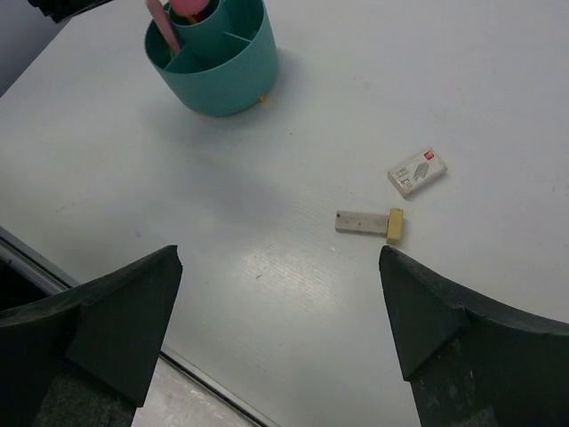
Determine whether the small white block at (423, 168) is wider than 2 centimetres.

yes

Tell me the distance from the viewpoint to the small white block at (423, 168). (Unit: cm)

36.5

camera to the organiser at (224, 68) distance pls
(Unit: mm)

371

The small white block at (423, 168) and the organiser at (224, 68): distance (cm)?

23.6

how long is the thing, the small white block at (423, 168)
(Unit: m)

0.055

